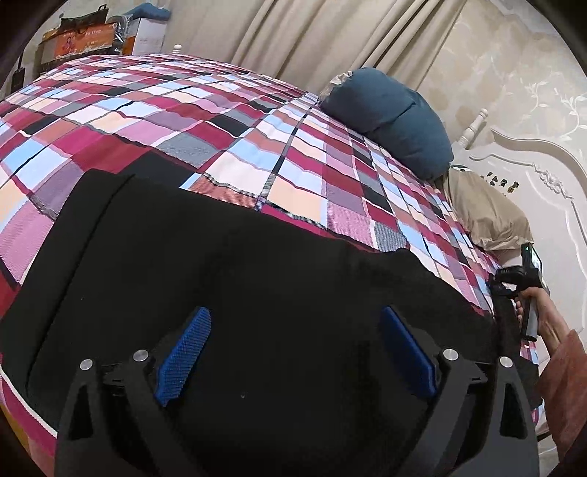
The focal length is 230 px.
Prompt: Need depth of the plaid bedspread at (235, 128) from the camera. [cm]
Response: The camera is 29.9 cm from the plaid bedspread at (235, 128).

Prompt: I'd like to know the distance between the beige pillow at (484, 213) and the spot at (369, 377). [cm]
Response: Somewhere around 74.3 cm.

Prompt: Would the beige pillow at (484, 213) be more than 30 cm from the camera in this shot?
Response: yes

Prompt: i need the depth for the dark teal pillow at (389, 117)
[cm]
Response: The depth is 62.3 cm.

